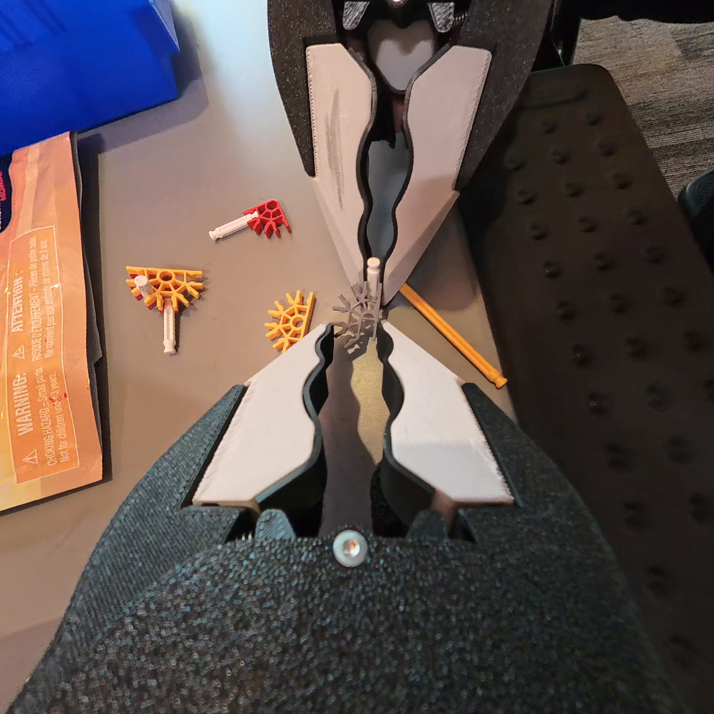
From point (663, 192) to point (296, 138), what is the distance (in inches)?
7.07

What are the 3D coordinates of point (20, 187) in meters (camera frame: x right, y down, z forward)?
(-0.223, -0.113, 0.199)

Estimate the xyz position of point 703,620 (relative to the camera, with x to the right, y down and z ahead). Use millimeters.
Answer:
(123, 93, 106)

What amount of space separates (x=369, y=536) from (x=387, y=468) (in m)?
0.09

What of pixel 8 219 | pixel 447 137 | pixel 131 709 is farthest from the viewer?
pixel 8 219

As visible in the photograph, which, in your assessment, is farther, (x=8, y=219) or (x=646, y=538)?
(x=8, y=219)

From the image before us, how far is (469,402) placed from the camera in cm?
8.7

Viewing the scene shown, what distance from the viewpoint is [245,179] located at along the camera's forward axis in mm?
203

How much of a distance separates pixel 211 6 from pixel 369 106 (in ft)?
0.91

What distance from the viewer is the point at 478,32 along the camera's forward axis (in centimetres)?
9.7

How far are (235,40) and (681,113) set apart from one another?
4.904 feet

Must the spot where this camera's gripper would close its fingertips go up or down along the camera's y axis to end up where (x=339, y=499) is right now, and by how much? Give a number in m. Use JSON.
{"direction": "down", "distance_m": 0.086}

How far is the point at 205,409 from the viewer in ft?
0.54

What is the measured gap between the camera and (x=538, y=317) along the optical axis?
0.14 m

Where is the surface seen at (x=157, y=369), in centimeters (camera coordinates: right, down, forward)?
(-11.6, 0.7, 17.5)

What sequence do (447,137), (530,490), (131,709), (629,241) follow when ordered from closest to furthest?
(131,709)
(530,490)
(447,137)
(629,241)

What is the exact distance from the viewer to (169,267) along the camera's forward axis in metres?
0.19

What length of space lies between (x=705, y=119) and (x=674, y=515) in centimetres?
156.8

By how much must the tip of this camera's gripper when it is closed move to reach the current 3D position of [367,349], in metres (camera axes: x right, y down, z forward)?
(0.006, 0.011, 0.013)

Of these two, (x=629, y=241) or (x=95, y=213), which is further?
(x=95, y=213)

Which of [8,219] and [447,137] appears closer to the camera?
[447,137]

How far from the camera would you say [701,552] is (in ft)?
0.36

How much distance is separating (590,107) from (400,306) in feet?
0.50

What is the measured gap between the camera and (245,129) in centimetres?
21.4

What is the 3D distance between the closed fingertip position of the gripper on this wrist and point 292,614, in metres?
0.12

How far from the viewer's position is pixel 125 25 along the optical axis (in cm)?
18.2

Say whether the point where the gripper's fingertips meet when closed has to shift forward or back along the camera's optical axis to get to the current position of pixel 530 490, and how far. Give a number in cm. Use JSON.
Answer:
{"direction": "back", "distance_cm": 8.7}
